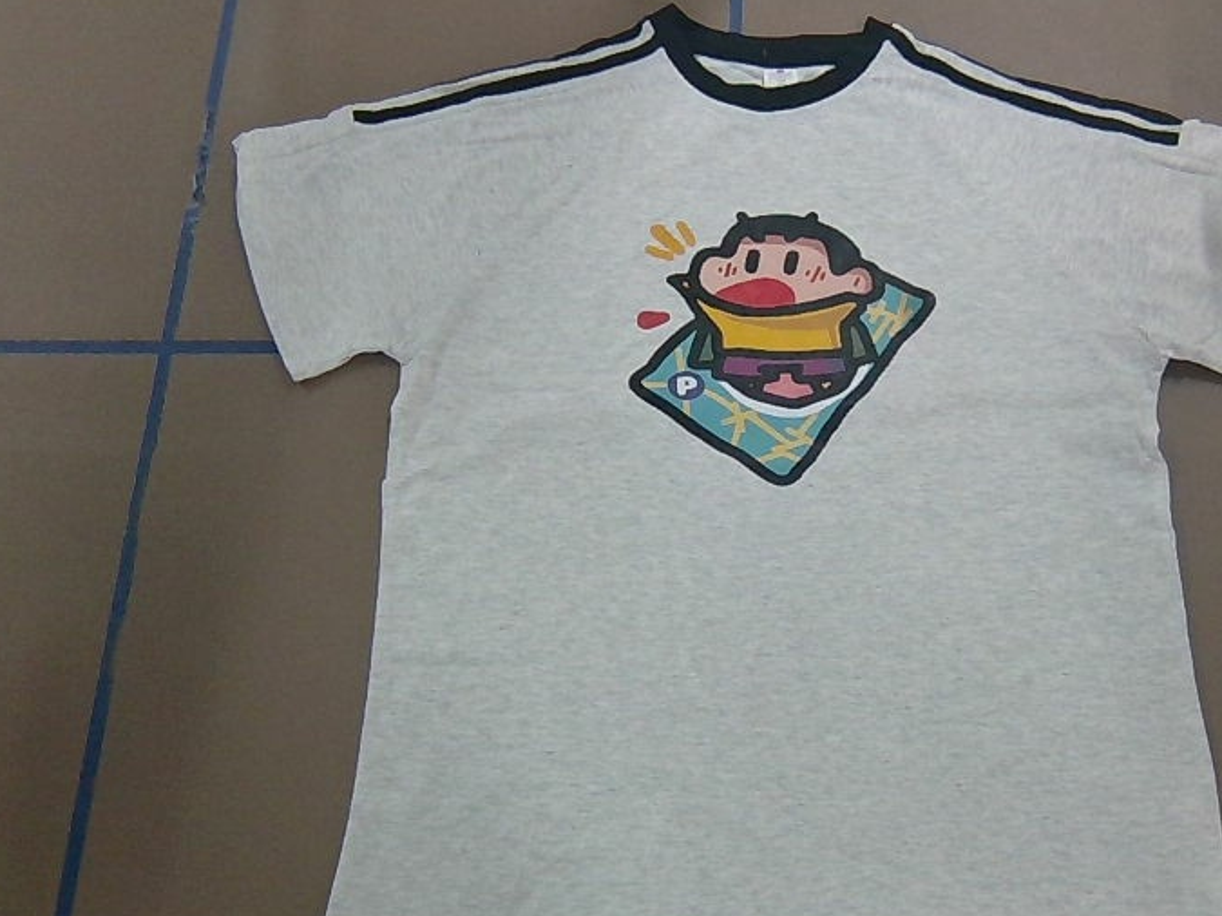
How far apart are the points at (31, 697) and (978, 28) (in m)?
0.83
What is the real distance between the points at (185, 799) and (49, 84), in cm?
57.3
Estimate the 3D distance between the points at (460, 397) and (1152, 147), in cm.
54.5
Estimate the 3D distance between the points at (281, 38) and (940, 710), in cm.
71.2
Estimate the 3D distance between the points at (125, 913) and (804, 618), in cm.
45.0
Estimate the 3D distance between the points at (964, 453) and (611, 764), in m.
0.31
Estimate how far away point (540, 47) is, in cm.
98.8
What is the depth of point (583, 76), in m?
0.97
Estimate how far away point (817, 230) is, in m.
0.93
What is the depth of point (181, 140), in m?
0.95
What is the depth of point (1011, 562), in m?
0.84
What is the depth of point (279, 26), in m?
0.98
